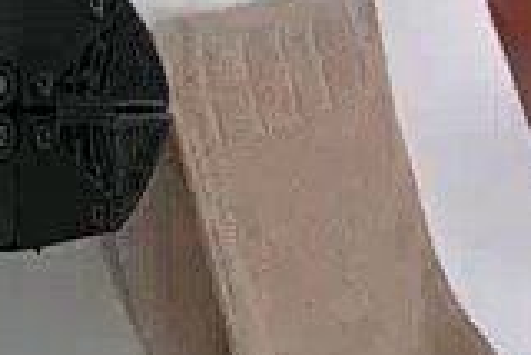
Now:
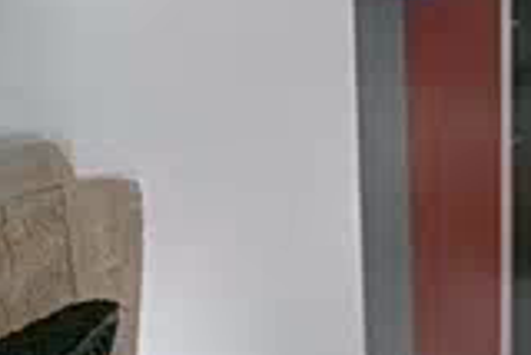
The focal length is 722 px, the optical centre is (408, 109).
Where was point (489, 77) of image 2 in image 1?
out of view
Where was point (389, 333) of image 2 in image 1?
hidden
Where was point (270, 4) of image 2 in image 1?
out of view
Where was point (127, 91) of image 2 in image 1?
out of view
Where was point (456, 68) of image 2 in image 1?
out of view
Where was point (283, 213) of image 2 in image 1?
out of view
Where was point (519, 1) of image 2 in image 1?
out of view
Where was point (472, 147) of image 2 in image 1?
out of view
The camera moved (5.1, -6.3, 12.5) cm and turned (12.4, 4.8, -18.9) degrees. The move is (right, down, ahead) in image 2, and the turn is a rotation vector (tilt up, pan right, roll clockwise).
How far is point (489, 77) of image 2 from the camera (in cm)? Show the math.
Same point in image 1: out of view, so can't triangulate
Depth ≈ 295.3 cm
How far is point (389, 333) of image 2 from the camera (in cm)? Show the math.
Same point in image 1: hidden, so can't triangulate
Depth ≈ 232.9 cm
